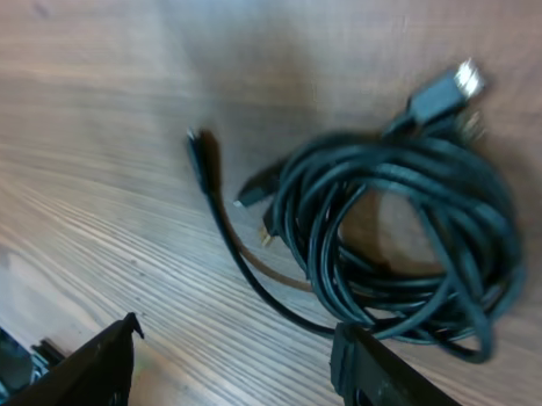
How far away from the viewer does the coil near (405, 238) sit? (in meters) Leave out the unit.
0.193

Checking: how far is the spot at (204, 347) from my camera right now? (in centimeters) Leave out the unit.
30.5

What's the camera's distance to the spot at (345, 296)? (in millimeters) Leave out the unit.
188

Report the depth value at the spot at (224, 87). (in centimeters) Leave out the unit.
22.5

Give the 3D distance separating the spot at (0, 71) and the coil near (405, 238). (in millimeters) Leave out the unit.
417

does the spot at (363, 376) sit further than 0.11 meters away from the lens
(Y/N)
N

